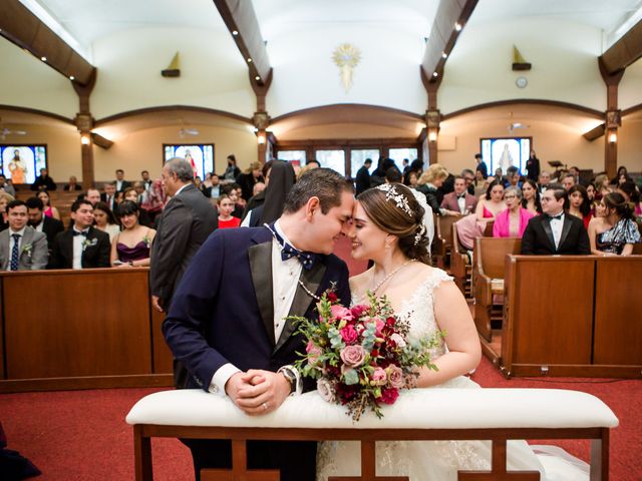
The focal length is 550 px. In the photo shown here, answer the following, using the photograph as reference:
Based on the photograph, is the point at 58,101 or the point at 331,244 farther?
the point at 58,101

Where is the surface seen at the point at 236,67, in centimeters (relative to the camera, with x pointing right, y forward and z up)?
(-244, 1580, 498)

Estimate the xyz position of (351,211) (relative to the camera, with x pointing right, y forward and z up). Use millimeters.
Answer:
(100, 1795, 94)

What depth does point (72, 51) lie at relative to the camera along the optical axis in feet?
46.8

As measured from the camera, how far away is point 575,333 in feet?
14.2

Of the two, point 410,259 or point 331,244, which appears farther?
point 410,259

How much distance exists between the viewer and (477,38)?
15.6 metres

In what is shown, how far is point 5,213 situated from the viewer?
7.37m

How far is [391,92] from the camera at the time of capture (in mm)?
15688

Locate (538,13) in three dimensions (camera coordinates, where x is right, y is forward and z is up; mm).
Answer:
(5972, 15086, 6247)

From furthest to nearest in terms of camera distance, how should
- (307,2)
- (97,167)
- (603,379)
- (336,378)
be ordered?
1. (97,167)
2. (307,2)
3. (603,379)
4. (336,378)

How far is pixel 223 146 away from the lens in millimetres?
18031

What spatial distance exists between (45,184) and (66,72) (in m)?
3.85

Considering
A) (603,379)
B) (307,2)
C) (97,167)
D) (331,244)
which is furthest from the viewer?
(97,167)

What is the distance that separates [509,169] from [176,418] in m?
10.6

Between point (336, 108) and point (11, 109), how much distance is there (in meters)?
9.29

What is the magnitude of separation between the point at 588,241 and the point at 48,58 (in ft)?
42.4

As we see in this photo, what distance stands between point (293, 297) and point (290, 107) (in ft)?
48.3

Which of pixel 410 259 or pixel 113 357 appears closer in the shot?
pixel 410 259

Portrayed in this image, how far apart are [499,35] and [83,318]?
1468 centimetres

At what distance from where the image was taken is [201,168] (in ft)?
59.9

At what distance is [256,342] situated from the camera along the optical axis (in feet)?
5.44

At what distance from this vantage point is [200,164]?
59.8 ft
